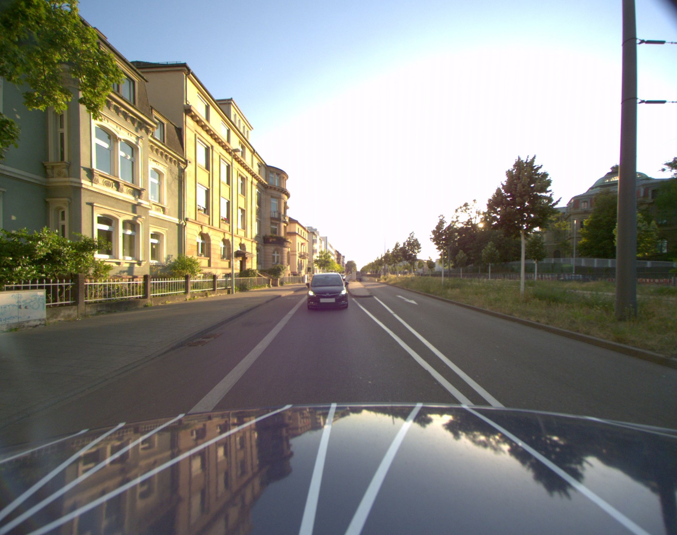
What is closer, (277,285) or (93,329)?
(93,329)

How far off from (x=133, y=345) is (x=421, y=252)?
2892 cm

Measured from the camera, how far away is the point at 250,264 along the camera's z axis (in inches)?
1175

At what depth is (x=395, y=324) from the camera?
26.7 feet

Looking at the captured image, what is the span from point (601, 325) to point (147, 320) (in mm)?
13250

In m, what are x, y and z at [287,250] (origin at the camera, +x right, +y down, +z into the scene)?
(-7.53, -2.36, 37.06)

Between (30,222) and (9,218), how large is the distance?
0.61 metres

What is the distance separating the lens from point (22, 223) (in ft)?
30.7

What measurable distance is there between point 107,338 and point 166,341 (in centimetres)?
154

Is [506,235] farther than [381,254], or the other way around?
[381,254]

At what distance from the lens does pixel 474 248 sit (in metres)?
78.2

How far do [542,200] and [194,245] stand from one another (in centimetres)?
2120

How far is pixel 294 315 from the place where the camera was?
10500mm

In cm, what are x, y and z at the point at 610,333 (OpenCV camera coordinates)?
(610, 149, 575)

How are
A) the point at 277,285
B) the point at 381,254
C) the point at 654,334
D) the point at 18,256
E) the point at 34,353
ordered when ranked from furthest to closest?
the point at 381,254 > the point at 277,285 > the point at 18,256 > the point at 654,334 > the point at 34,353

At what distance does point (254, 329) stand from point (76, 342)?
4122 millimetres

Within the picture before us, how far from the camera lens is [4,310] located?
593 centimetres

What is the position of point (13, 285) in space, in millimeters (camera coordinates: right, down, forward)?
(-8075, 459, 6123)

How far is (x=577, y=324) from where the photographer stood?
6.63m

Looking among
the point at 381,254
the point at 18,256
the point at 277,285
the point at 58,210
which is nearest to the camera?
the point at 18,256

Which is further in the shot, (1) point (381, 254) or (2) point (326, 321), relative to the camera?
(1) point (381, 254)

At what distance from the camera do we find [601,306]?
27.6ft

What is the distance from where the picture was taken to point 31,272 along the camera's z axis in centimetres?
781
